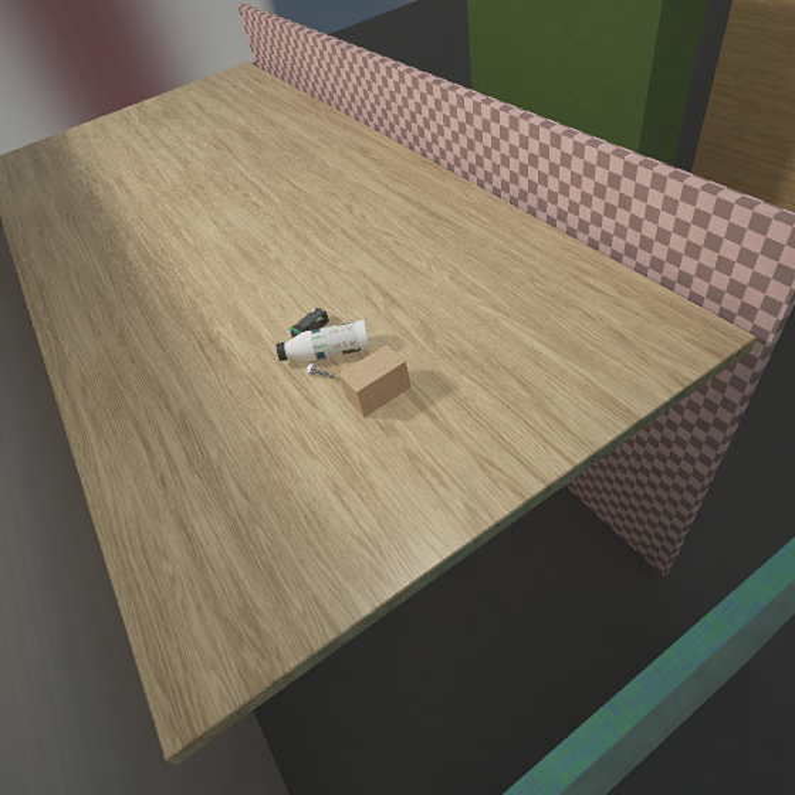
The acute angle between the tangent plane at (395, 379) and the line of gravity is 0 degrees.
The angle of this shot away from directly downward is 42 degrees.
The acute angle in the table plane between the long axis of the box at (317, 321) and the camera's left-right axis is 49 degrees.
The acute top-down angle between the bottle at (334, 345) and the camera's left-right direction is 7 degrees.
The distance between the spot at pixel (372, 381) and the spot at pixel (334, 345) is 0.131 metres.
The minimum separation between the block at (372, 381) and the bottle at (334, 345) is 0.053 metres.
